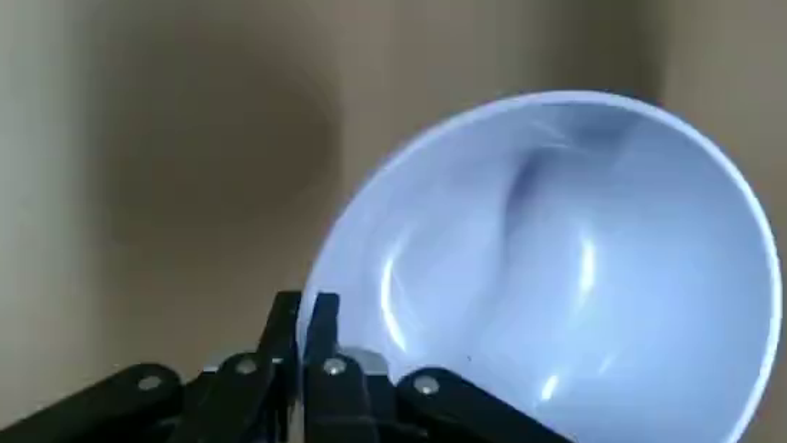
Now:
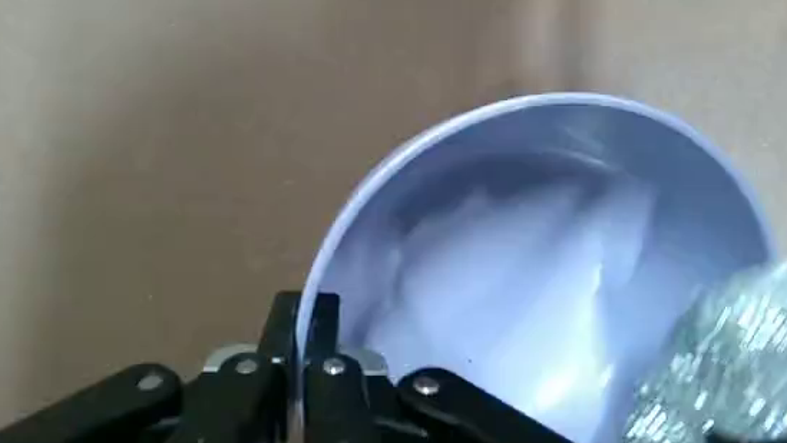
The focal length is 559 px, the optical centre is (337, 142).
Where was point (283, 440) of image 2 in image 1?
on the gripper
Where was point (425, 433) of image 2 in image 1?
on the gripper
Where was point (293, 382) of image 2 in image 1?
on the gripper
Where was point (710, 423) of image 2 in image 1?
out of view
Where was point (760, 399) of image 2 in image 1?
out of view
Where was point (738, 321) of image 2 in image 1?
out of view
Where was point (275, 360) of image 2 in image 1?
on the gripper
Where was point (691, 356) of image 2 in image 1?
out of view
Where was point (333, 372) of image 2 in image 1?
on the gripper
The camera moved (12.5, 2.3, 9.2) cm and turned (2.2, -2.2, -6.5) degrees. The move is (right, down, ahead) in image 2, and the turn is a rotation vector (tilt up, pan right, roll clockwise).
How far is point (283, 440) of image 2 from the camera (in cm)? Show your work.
In image 1: it moves with the camera, so can't triangulate
Depth by eye ~ 12.1 cm
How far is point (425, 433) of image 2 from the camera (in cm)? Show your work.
In image 1: it moves with the camera, so can't triangulate
Depth by eye ~ 9.8 cm
